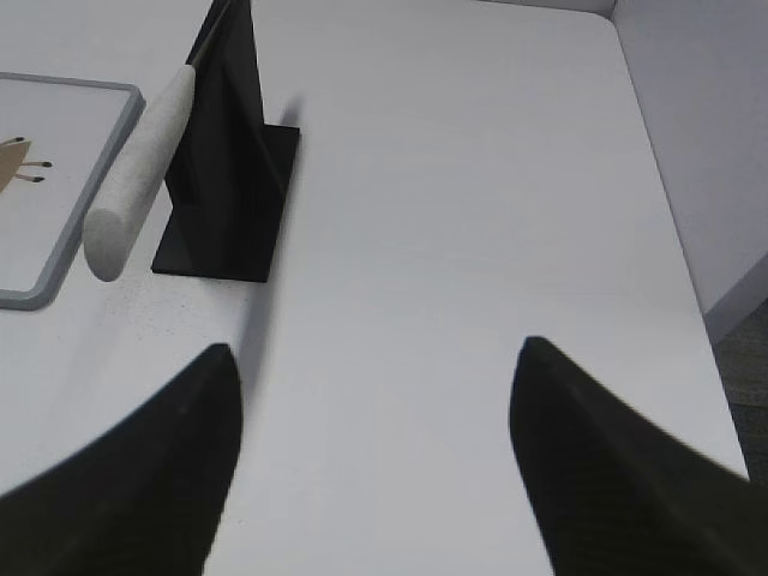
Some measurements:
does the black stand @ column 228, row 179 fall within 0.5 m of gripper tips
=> Yes.
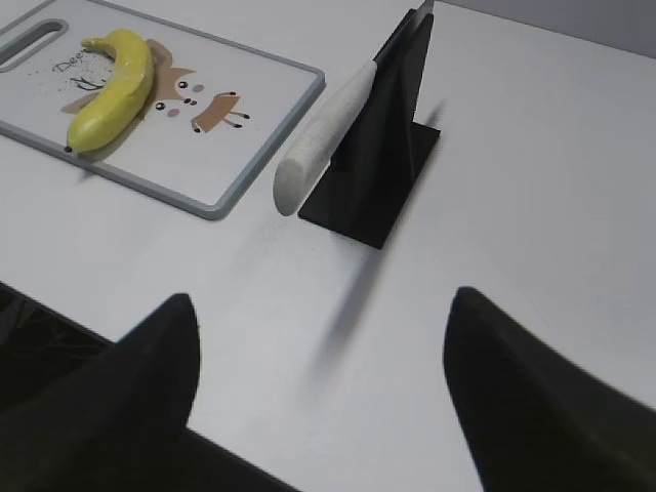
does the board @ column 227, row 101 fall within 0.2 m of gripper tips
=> No.
